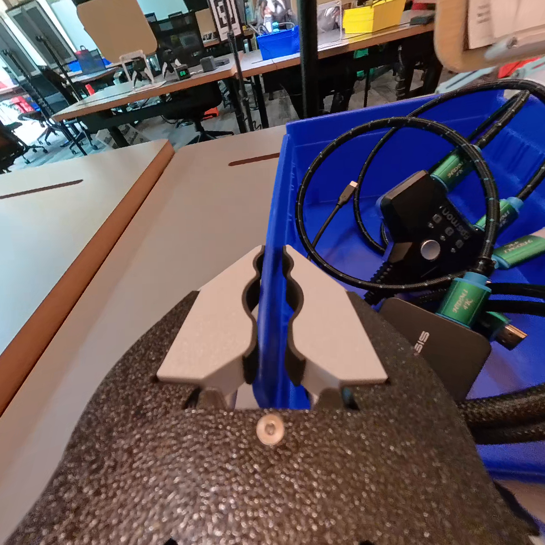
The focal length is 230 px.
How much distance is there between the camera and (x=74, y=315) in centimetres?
26.7

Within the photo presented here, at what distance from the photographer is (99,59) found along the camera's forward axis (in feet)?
12.215

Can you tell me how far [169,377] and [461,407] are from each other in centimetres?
10.7

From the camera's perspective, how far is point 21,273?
0.994ft

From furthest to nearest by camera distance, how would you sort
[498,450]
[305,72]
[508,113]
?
1. [305,72]
2. [508,113]
3. [498,450]

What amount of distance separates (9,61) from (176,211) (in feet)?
9.145

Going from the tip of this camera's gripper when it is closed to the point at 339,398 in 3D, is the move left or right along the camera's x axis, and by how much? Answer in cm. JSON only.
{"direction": "right", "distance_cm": 1.7}

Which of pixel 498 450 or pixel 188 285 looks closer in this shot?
pixel 498 450

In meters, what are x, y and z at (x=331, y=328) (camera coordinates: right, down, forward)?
(0.021, 0.020, 0.080)

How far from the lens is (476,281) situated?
0.405ft

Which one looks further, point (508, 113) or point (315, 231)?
point (315, 231)

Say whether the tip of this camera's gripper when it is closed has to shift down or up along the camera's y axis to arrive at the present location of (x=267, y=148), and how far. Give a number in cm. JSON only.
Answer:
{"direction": "up", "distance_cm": 24.8}

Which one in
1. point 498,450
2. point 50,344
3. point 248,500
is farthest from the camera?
point 50,344

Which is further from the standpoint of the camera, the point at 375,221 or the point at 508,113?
the point at 375,221

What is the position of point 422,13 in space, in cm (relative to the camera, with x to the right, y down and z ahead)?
(90.1, -155.8, 137.7)

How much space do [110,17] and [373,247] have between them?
6.167 ft

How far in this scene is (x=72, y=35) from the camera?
180.67 inches

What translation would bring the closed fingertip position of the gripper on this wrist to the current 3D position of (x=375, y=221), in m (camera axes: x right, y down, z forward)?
(0.120, -0.045, 0.114)

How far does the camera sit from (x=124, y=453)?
46 mm

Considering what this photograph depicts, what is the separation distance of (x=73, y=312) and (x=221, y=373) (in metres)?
0.302

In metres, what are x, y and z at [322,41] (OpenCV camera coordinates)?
(0.300, -1.375, 1.362)

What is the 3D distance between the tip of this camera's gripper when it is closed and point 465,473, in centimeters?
12.6

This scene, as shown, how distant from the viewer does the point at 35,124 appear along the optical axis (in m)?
3.998

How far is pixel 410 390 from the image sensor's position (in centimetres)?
6.2

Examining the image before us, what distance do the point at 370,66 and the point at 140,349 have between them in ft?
6.093

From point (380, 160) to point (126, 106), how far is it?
6.435 feet

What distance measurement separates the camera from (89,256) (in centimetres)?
31.9
